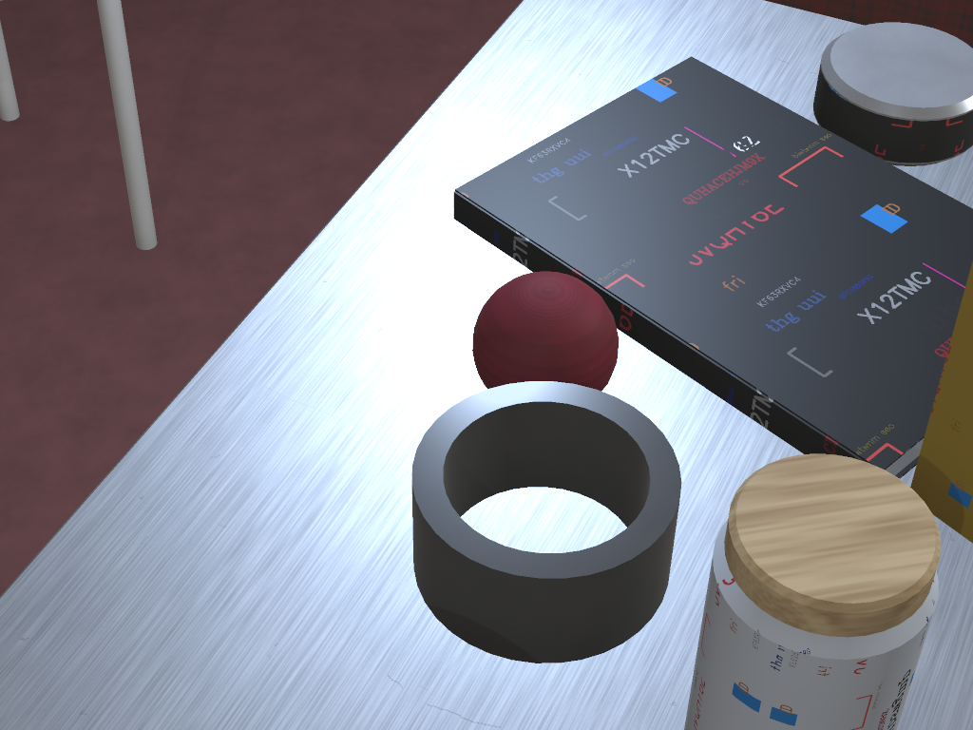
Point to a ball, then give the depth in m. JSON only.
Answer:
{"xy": [545, 333], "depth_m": 0.668}

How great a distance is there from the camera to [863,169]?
812mm

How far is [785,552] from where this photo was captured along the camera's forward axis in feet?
1.635

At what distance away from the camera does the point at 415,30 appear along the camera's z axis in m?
2.674

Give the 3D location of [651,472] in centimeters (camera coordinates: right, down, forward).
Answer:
(6.0, 4.0, 62.2)

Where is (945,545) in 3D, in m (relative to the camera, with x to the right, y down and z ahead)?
(0.179, 0.070, 0.662)

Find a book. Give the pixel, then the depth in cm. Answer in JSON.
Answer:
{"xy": [748, 256], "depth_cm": 76.3}

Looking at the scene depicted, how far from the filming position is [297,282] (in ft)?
2.528

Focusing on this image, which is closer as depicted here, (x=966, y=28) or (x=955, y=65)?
(x=955, y=65)

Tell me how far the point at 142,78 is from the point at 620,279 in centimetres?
194.7

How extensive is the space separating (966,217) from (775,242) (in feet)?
0.307

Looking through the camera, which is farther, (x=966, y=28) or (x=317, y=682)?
(x=966, y=28)

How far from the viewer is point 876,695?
1.681 feet

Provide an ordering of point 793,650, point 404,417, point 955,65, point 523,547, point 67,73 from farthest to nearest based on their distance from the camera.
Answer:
point 67,73 → point 955,65 → point 404,417 → point 523,547 → point 793,650

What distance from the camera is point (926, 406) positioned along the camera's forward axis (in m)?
0.694

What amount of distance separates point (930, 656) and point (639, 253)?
0.231 meters

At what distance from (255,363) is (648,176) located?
0.211 m

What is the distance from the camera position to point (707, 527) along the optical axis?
0.667m

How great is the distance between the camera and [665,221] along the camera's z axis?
780mm
